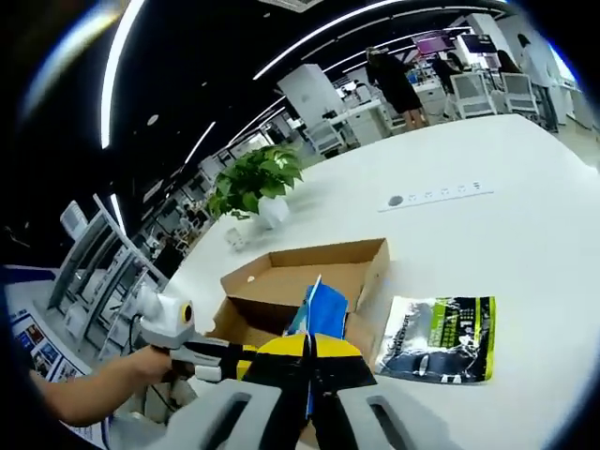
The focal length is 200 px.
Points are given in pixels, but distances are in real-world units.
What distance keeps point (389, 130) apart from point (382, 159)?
9.236 ft

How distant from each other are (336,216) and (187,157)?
20.607 feet

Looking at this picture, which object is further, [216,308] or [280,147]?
[280,147]

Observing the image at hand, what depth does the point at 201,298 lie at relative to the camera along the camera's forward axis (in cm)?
68.3

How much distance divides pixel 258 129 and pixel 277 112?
32.06 inches

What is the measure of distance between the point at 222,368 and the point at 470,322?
313mm

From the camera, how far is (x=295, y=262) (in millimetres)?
447

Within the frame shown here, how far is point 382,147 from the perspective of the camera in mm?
779

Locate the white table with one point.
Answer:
[487, 217]

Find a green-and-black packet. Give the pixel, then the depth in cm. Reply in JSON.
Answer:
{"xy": [442, 339], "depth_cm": 18.7}

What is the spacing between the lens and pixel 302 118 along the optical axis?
479.1cm

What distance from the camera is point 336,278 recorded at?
330 mm

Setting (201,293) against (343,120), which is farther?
(343,120)

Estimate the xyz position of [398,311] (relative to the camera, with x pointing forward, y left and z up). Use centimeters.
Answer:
(25.5, -13.0, -10.2)

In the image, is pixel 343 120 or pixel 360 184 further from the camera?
pixel 343 120

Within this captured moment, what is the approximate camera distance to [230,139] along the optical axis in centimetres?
522.8

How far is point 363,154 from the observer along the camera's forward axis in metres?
0.845

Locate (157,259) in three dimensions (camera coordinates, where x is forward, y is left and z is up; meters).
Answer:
(2.050, 2.005, -0.234)

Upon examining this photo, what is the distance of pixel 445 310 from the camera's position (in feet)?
0.694
